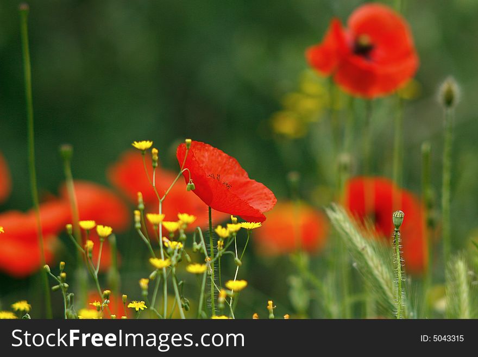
Give the depth of the red poppy petal near (x=224, y=182) relative to the camera. A rough figure will do.
21 inches.

Depth of the green flower stem near (x=30, y=149) from the viewer? A rough figure will do.
21 inches from the camera.

Range to the poppy seed pod near (x=448, y=93)? A rough figure will do.
About 26 inches.

Estimate the distance that separates the red poppy petal near (x=224, y=182) and the green flower stem near (x=30, y=149). A rough figure will do.
4 inches or so.

Tell which of the poppy seed pod near (x=448, y=93) and the red poppy petal near (x=224, y=182) is physically bigger.
Larger one: the red poppy petal.

